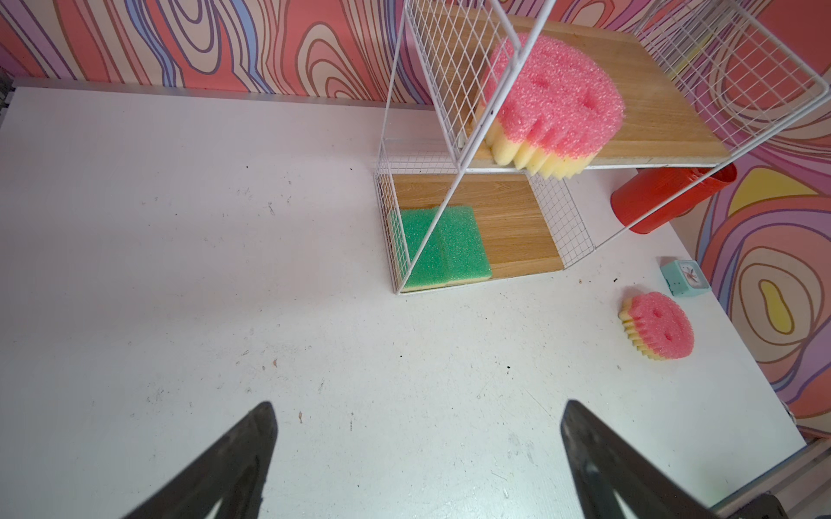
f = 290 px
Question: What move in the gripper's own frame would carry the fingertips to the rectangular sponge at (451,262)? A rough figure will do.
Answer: Go 0.05m right, 0.11m down and 0.30m forward.

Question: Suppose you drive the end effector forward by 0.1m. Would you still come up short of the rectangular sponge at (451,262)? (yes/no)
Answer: yes

